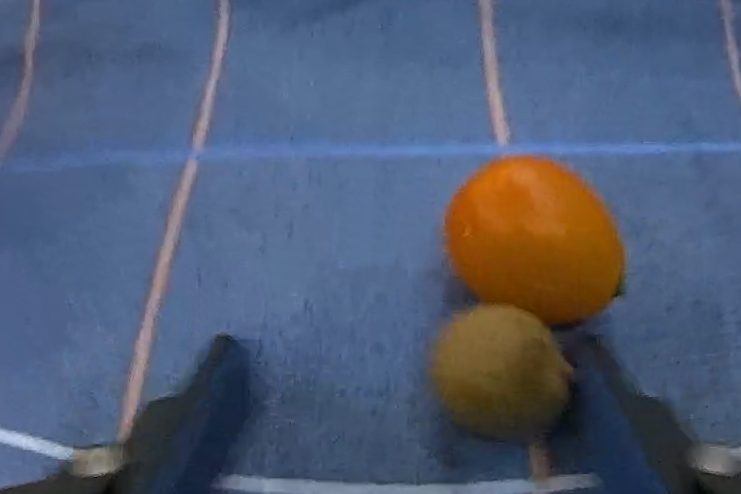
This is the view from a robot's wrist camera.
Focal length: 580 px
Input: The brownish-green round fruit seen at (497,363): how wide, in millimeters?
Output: 28 mm or so.
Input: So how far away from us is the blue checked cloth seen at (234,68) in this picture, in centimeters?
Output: I'd say 18.6 cm.
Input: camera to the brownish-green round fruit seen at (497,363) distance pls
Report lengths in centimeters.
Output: The brownish-green round fruit seen at (497,363) sits about 10.6 cm away.
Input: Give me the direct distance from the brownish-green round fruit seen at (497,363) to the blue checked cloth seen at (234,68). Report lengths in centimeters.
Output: That's roughly 13.2 cm.
